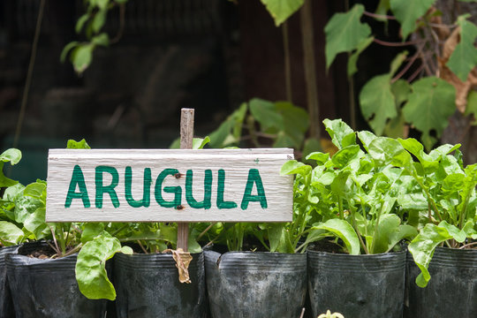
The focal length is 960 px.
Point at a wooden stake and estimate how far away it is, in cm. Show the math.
Position in the image: (185, 146)
Opposite edges: (184, 250), (187, 109)
Span in the image = √((187 − 184)² + (250 − 109)²) = 141 px
Physical span ≈ 17.4 cm
Depth = focal length × physical span ÷ span in the image = 960 × 17.4 ÷ 141 = 118.5 cm
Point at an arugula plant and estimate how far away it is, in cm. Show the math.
Position in the image: (352, 192)
Opposite edges: (324, 121), (381, 252)
Span in the image = √((381 − 324)² + (252 − 121)²) = 143 px
Physical span ≈ 17.4 cm
Depth = focal length × physical span ÷ span in the image = 960 × 17.4 ÷ 143 = 116.8 cm
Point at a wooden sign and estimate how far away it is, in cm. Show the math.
Position in the image: (168, 185)
Opposite edges: (48, 185), (291, 185)
Span in the image = 291 − 48 = 243 px
Physical span ≈ 29.1 cm
Depth = focal length × physical span ÷ span in the image = 960 × 29.1 ÷ 243 = 115.0 cm
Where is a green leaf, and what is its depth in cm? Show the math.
Position in the image: (430, 107)
Opposite edges: (426, 147), (435, 78)
Span in the image = √((435 − 426)² + (147 − 78)²) = 70 px
Physical span ≈ 13.3 cm
Depth = focal length × physical span ÷ span in the image = 960 × 13.3 ÷ 70 = 182.4 cm
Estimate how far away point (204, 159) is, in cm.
114.0
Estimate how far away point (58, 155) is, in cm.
114.6
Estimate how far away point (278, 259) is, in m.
1.118
